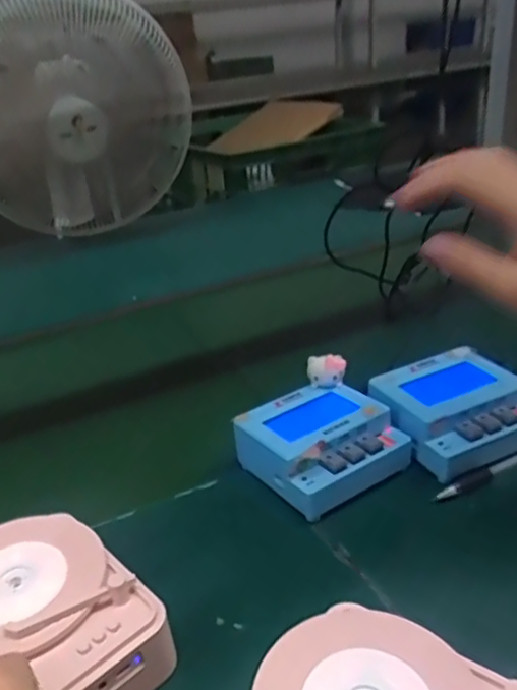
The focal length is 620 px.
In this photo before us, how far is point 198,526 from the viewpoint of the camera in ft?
1.463

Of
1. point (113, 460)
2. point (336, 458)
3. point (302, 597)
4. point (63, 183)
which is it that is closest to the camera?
point (302, 597)

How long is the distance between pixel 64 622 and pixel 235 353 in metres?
0.389

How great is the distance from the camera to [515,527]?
43.7 cm

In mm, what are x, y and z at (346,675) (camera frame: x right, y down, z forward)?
(41, 153, 282)

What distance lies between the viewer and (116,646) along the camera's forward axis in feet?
1.020

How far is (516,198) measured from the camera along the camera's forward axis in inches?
13.33

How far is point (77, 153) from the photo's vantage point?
101.2 cm

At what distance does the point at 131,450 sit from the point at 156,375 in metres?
0.113

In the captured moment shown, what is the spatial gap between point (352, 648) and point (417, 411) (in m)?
0.214

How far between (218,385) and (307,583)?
0.262 m

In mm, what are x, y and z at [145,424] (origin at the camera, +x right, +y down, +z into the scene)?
(-100, 70, 536)

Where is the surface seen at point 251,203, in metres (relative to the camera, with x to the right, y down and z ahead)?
(-0.016, -0.341, 1.501)

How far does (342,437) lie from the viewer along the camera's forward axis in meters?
0.459

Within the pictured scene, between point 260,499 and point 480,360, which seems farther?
point 480,360

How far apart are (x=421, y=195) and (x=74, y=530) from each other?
0.962ft

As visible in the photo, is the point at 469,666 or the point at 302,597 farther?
the point at 302,597

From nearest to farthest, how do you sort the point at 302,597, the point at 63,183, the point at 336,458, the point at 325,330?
the point at 302,597 → the point at 336,458 → the point at 325,330 → the point at 63,183

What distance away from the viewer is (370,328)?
2.490 ft

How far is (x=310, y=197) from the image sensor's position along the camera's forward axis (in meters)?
1.424

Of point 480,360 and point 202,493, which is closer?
point 202,493

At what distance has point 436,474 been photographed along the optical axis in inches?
18.17

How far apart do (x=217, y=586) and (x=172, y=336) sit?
0.412 m
